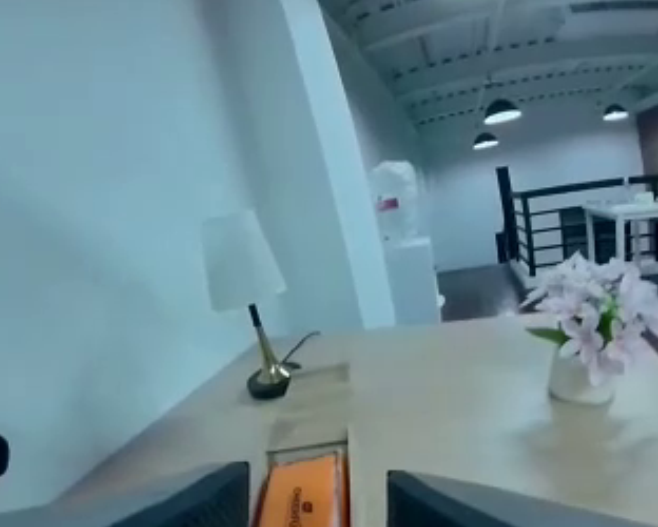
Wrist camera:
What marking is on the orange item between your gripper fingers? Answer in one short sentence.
It has dark printed lettering on it.
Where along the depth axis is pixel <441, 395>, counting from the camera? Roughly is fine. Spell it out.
Forty-nine centimetres.
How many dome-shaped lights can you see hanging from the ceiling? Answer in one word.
Three
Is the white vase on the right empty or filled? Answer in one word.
Filled
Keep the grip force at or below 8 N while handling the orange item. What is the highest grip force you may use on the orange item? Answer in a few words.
8 N
